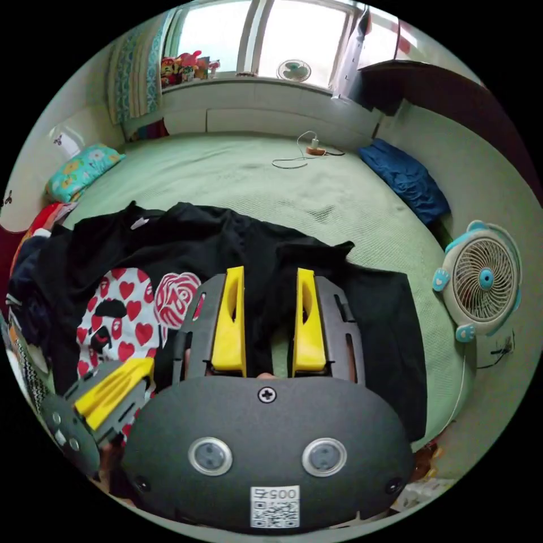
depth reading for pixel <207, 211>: 316 millimetres
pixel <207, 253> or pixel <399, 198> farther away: pixel <399, 198>
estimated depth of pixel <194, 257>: 262 millimetres
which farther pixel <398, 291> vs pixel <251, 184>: pixel <251, 184>
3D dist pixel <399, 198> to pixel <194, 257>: 922 millimetres
